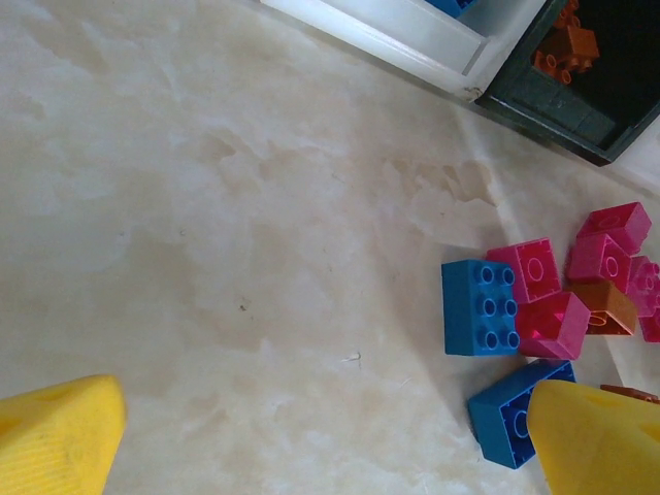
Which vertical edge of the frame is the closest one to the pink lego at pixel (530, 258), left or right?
right
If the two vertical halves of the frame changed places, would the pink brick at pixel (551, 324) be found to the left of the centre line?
yes
